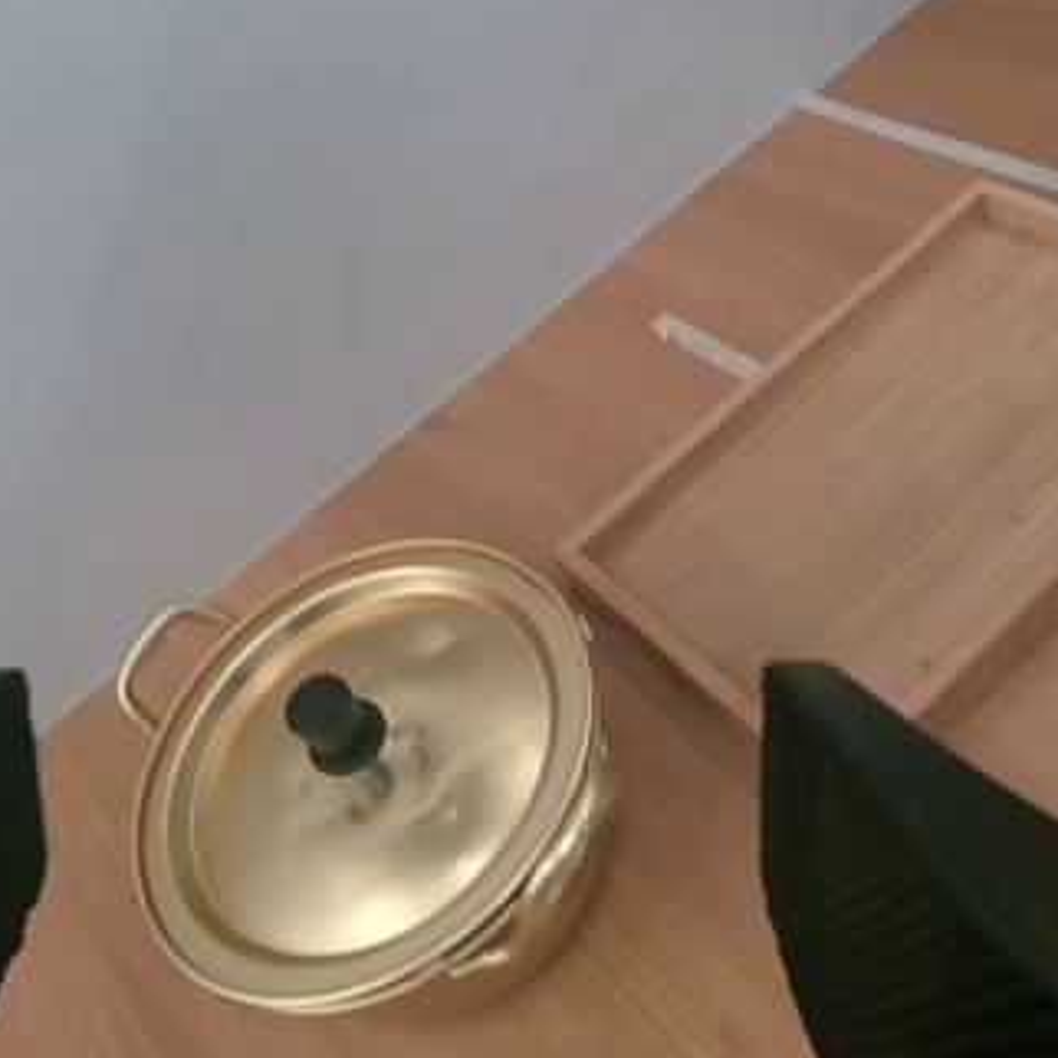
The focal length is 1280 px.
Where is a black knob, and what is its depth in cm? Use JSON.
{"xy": [336, 724], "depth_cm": 40.8}
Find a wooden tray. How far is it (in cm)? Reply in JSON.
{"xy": [908, 501], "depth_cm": 49.2}
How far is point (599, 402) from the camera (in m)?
0.607
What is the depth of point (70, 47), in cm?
47.4
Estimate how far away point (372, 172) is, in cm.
57.3
